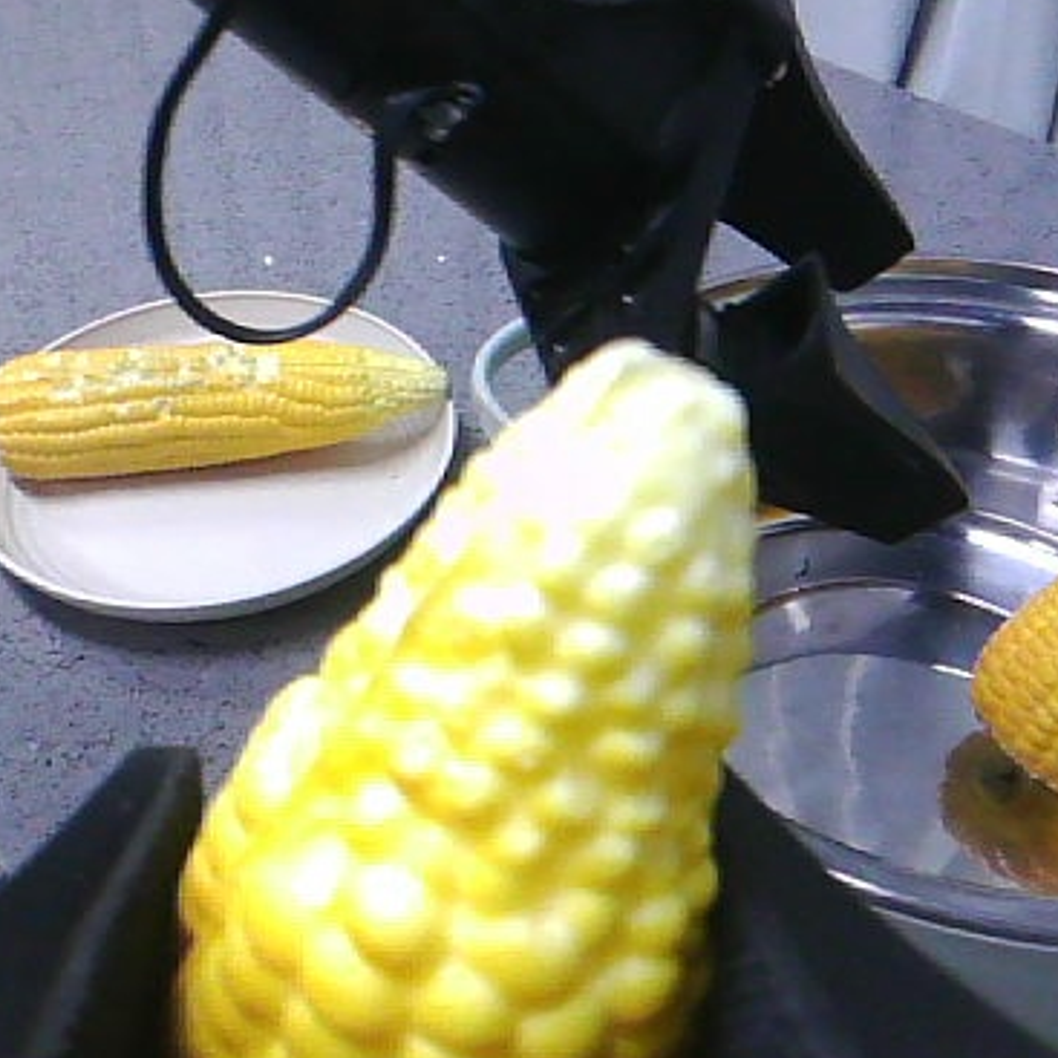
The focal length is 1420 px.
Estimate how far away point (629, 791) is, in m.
0.09
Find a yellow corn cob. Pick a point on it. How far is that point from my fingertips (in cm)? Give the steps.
Where the fingertips would meet: pixel (431, 850), depth ~ 12.0 cm
Yellow corn cob: pixel (451, 880), depth ~ 8.3 cm
Ahead = object depth - fingertip depth = 8.3 - 12.0 = -3.7 cm
Right of the fingertips ~ 0.1 cm
Down from the fingertips ~ -0.8 cm
Total distance = sqrt(ahead**2 + right**2 + down**2) = sqrt((-3.7)**2 + 0.1**2 + (-0.8)**2) = 3.8 cm
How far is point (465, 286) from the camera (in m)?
0.68
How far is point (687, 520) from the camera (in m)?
0.09
